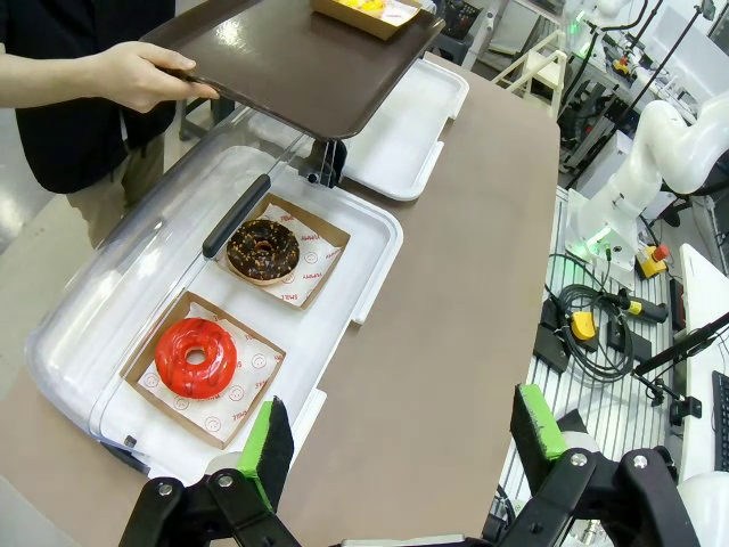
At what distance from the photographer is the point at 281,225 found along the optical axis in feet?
1.739

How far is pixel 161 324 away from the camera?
429 mm

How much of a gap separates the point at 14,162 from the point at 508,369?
2153mm

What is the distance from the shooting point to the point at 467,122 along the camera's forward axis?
2.662 ft

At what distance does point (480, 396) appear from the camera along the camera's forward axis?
51.3cm

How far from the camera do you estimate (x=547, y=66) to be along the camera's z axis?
5.125 ft

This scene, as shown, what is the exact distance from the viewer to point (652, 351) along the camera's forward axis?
829 mm

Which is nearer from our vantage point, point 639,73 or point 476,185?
point 476,185

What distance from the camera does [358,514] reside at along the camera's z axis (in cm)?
40.4

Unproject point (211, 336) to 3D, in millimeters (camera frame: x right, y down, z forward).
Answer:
(-166, 62, 425)

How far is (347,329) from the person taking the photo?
0.513 meters

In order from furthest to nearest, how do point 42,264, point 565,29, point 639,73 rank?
point 639,73 → point 565,29 → point 42,264

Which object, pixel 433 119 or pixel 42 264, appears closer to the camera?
pixel 433 119

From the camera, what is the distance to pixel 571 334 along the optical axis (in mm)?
763

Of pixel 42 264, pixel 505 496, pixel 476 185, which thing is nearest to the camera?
pixel 505 496

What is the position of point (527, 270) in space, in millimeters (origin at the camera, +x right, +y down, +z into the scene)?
(269, -15, 645)

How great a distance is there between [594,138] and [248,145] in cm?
230.6

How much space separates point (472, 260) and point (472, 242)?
3.5cm

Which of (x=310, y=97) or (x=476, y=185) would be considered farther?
(x=476, y=185)

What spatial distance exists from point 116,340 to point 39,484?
0.671ft

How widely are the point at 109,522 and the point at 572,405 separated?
0.776m

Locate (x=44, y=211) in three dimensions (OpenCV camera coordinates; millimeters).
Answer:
(-1325, -283, 1338)

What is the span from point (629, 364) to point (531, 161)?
1.620 ft
